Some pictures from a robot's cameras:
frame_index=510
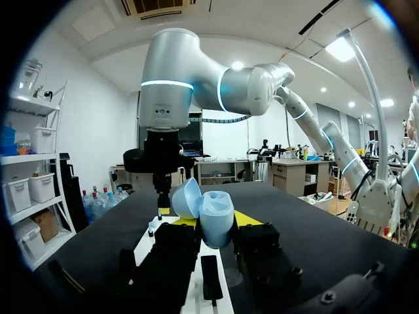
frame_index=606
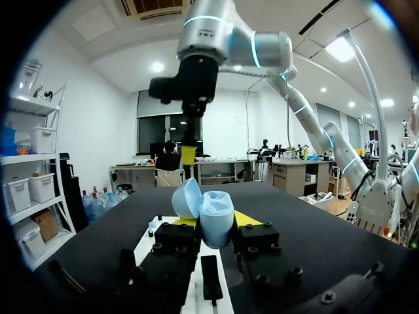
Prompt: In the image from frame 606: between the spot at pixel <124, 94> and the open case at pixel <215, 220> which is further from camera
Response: The spot at pixel <124, 94>

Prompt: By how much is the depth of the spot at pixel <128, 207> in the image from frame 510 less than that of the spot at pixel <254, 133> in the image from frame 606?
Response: 244.5 centimeters

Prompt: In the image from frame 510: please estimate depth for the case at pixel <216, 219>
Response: 9.1 centimeters

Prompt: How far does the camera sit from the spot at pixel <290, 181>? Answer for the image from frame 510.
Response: 162.7 centimeters

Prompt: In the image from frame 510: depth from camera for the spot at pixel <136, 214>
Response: 34.9 centimeters

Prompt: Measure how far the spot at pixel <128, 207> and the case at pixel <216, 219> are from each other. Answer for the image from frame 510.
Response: 44.5 centimeters

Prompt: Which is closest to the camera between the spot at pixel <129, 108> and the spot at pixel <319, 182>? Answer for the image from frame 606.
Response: The spot at pixel <319, 182>

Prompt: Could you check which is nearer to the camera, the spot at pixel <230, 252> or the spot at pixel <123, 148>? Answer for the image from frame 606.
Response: The spot at pixel <230, 252>

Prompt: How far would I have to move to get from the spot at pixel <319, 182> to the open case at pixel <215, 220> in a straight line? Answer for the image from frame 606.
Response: 224.4 centimeters

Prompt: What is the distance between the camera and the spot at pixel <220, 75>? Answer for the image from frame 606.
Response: 232.2 centimeters

